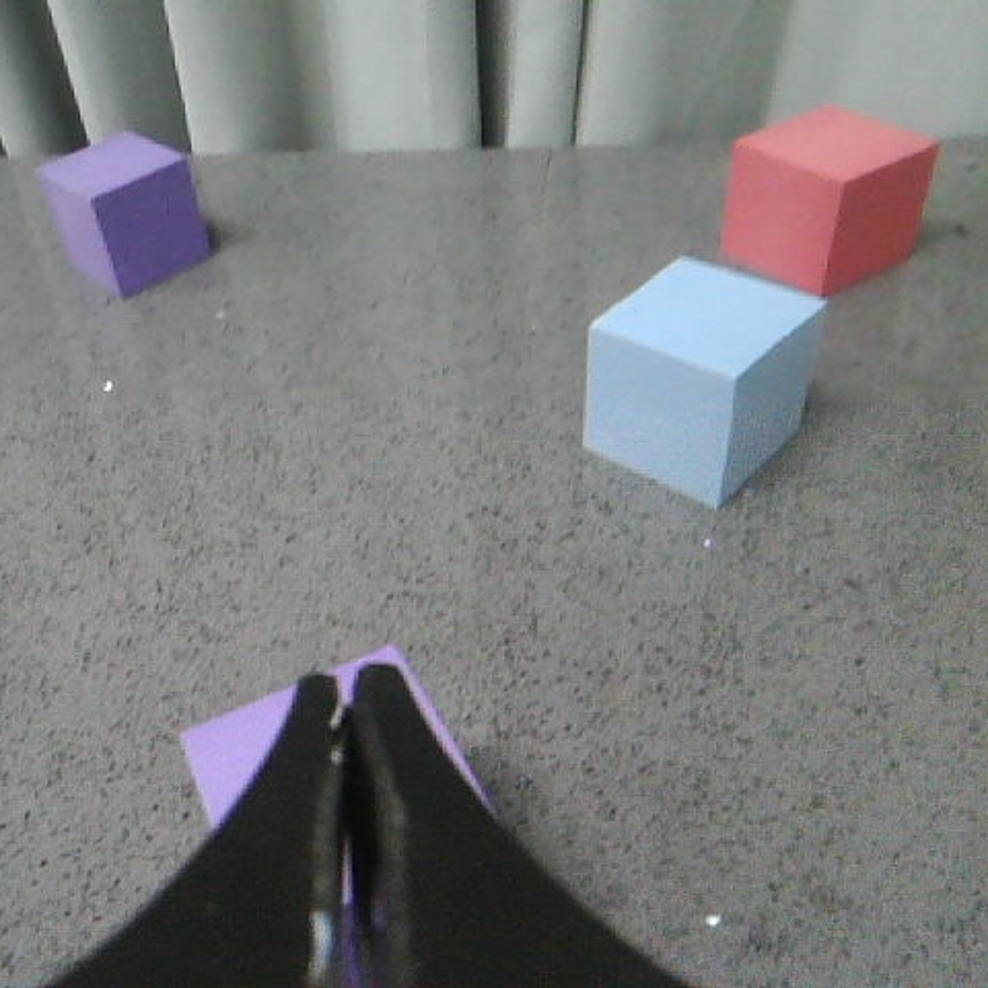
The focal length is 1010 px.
On which side should I place a label so it stays clear of the lilac cube seen at (122, 200), left or right?
Right.

If the block seen at (828, 184) and the lilac cube seen at (122, 200) traded places, would the block seen at (828, 184) then be on the left or right of the lilac cube seen at (122, 200) in the photo?
Left.

To centre the block seen at (828, 184) in the shot, which way should the camera pan, right or left?
Right.

